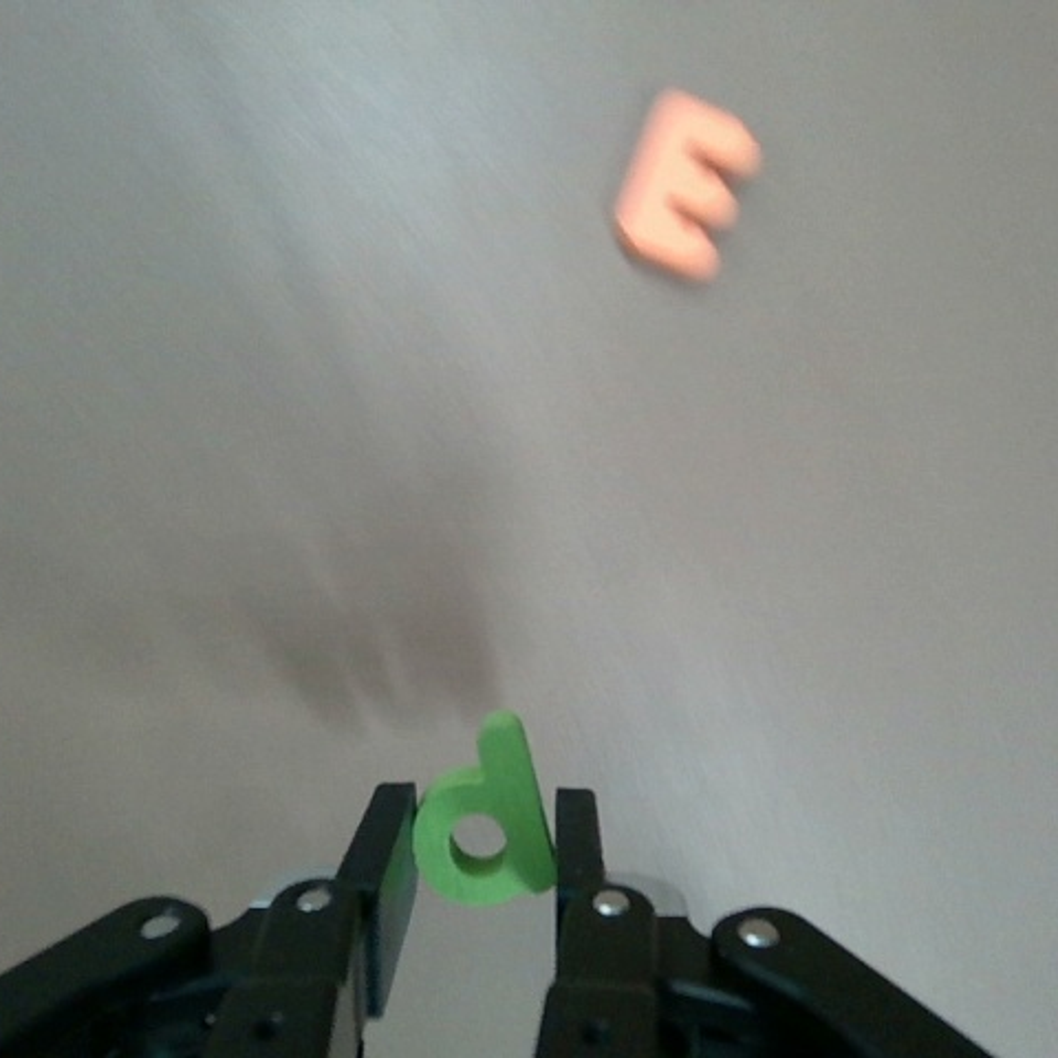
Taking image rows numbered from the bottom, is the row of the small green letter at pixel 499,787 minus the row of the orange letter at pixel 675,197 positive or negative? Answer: negative
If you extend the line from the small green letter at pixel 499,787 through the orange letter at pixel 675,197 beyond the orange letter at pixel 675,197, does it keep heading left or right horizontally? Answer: right
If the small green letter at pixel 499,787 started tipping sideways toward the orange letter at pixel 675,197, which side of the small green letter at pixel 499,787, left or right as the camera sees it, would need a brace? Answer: right
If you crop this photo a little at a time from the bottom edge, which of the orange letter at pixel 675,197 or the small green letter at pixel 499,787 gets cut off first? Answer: the small green letter
